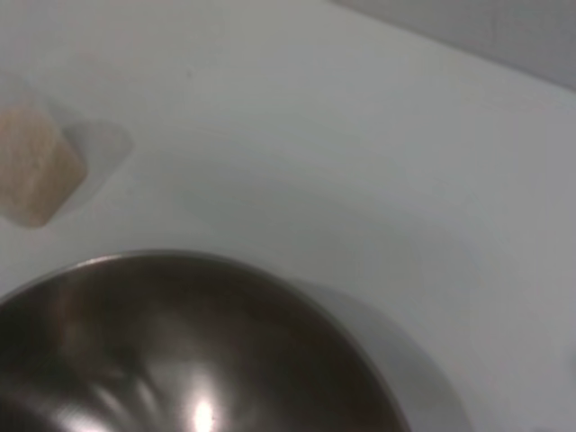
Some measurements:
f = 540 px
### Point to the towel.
I can't tell, because I don't see any towel.

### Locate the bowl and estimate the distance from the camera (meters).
column 180, row 352, 0.29m

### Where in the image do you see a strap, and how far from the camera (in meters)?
This image doesn't seem to have a strap in it.

